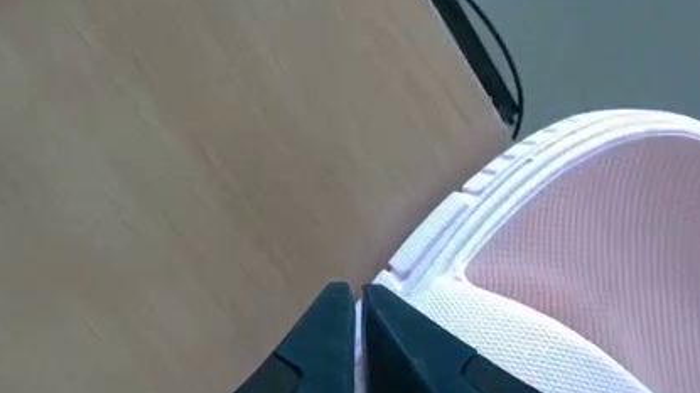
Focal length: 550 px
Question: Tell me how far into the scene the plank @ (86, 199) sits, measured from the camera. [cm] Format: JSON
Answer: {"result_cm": 24.8}

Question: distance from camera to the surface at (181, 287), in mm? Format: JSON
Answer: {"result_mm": 263}

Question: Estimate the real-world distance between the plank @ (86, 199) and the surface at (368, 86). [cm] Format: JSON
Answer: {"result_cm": 14.3}

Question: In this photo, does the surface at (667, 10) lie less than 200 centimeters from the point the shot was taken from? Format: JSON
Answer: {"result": true}

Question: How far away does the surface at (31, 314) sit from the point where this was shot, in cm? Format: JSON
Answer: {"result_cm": 24.9}

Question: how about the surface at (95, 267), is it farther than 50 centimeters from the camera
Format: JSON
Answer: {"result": false}

